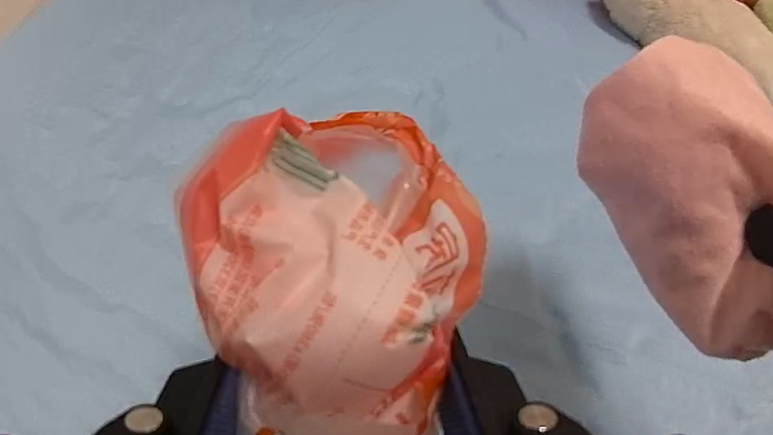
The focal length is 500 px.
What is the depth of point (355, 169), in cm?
10.5
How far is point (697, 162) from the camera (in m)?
0.13
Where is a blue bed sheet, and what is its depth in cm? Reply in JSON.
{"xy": [11, 176], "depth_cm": 41.2}
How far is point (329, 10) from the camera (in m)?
0.57
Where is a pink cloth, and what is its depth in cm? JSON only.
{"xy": [698, 201], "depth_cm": 13.0}
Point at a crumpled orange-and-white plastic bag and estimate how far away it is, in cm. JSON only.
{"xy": [329, 282], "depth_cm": 8.7}
